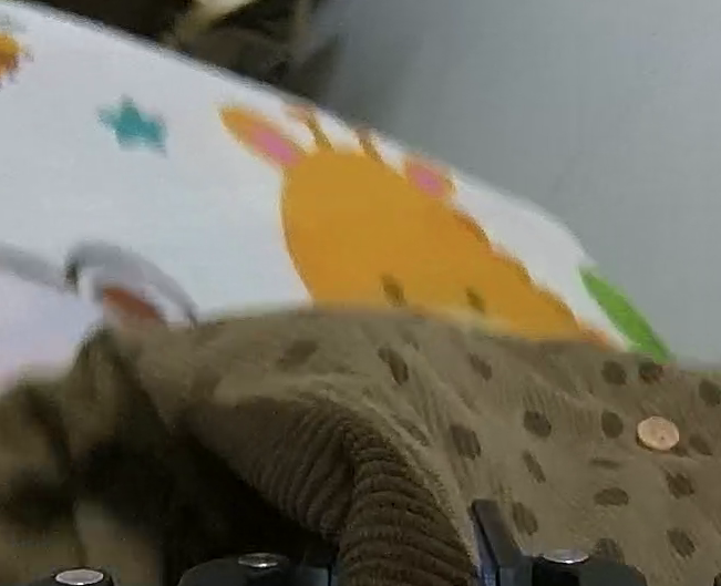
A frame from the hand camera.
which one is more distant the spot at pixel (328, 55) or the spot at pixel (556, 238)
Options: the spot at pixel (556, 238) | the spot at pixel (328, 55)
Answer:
the spot at pixel (328, 55)
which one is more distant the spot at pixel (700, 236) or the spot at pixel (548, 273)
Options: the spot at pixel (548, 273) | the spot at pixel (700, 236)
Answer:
the spot at pixel (700, 236)
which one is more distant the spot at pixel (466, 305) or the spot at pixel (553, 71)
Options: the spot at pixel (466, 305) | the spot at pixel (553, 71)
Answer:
the spot at pixel (553, 71)
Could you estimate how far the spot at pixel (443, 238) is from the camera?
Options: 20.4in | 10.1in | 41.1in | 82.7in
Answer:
20.4in
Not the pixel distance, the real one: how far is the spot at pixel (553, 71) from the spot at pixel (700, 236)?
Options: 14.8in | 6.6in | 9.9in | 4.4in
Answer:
14.8in
